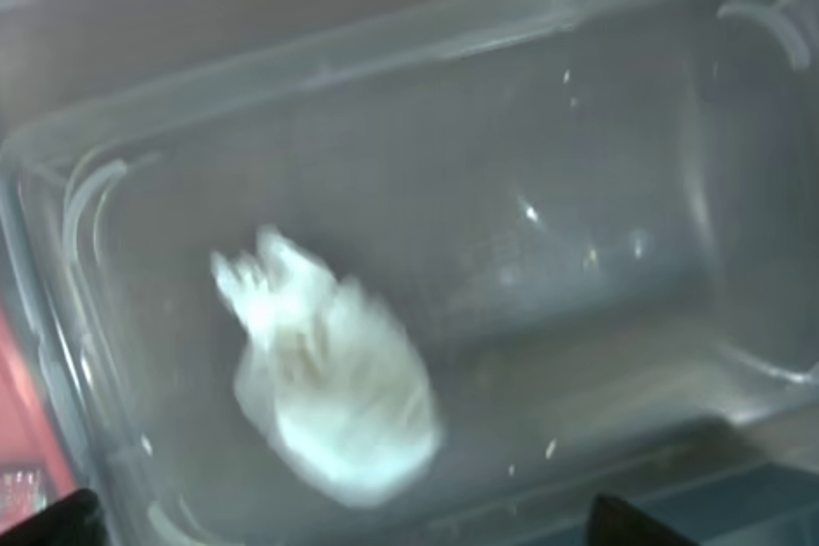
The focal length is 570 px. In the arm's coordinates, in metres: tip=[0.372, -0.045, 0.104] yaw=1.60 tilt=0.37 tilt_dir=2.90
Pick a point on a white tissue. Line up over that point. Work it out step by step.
White tissue: at (332, 383)
Going straight down, the gripper lands at: (315, 389)
Offset right in the image ~ 0.006 m
Offset up in the image ~ 0.002 m
Image right, in the arm's axes = (cos(yaw), sin(yaw)) = (cos(1.60), sin(1.60)) = (-0.029, 1.000)
Image up, in the arm's axes = (-sin(yaw), cos(yaw)) = (-1.000, -0.029)
Move = offset right * image right + offset up * image up = 0.006 * (-0.029, 1.000) + 0.002 * (-1.000, -0.029) = (-0.002, 0.006) m
New position = tip + move = (0.372, -0.045) + (-0.002, 0.006) = (0.370, -0.039) m
Distance to move = sqrt((-0.002)**2 + 0.006**2) = 0.006 m
Lined up before the move (within 0.02 m)? 0.006 < 0.02, so yes
